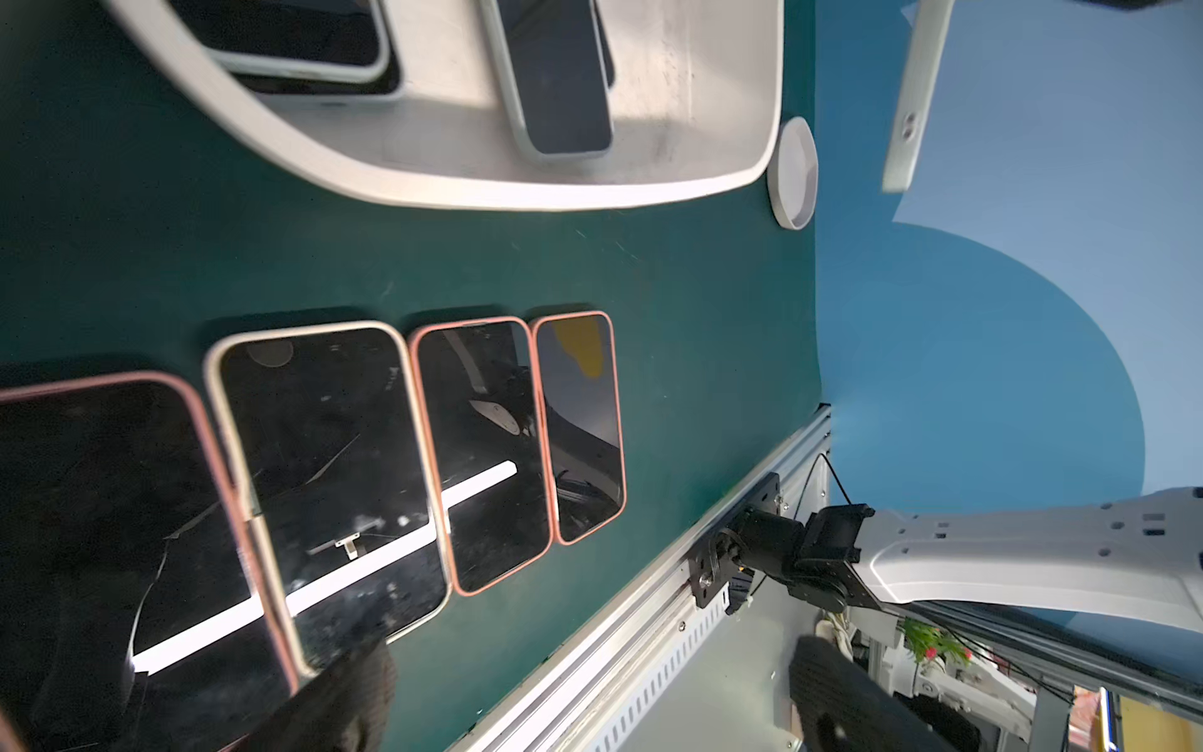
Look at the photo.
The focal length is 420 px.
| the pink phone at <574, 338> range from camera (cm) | 29 |
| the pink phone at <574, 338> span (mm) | 153 |
